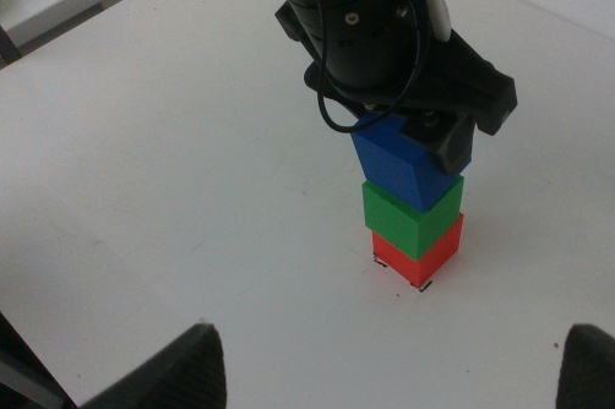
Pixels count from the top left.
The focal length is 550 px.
Measured from the camera, the green cube located at (x=413, y=212) is 37.0 centimeters away.
Taken left-right from the claw, the green cube located at (x=413, y=212) is located 2.7 centimeters right.
Compared with the fingertips, the blue cube located at (x=401, y=165) sits off to the side by 1.6 centimeters right.
